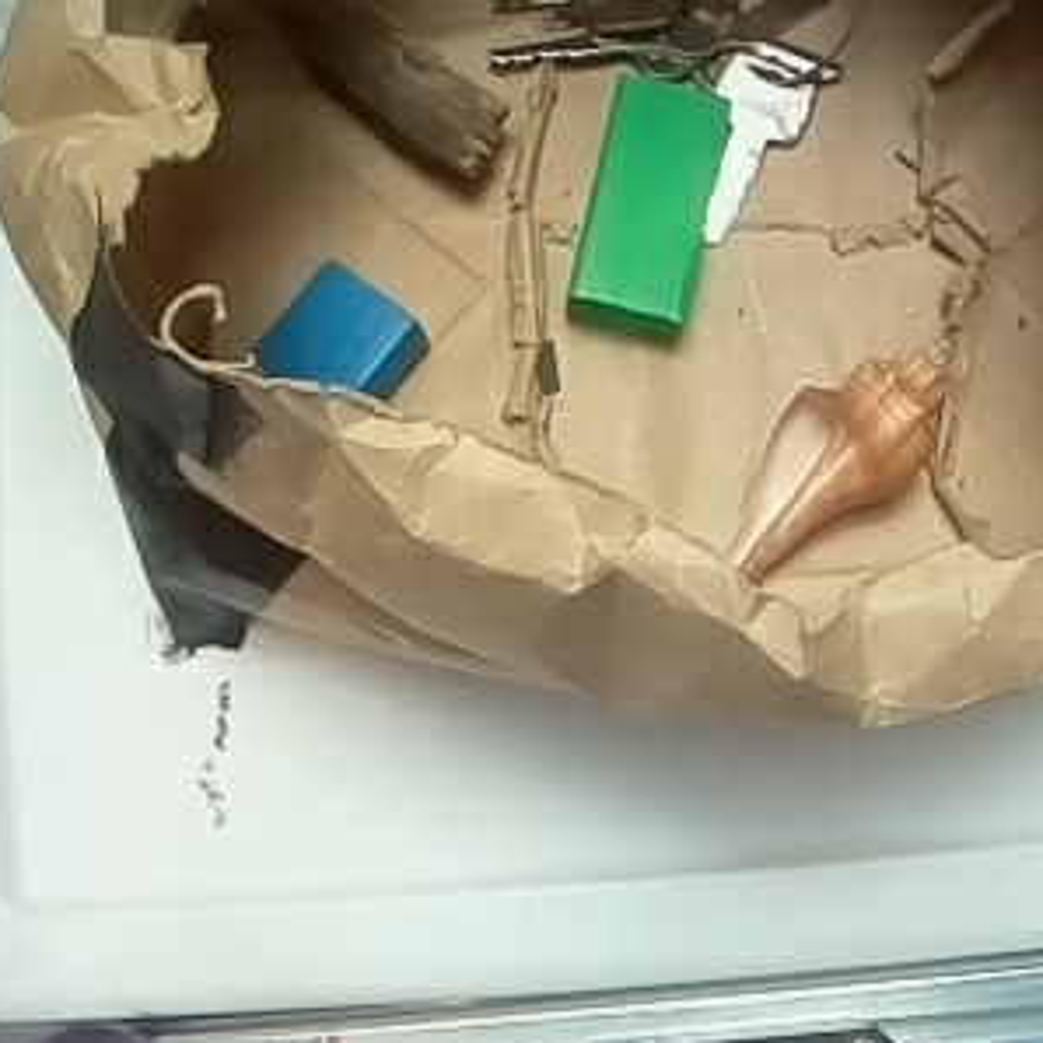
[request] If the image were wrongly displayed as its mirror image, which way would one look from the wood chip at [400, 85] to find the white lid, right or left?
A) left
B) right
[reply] A) left
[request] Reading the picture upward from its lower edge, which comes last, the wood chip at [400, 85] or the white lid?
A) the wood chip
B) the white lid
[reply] A) the wood chip
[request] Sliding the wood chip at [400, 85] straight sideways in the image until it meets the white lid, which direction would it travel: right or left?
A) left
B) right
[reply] B) right
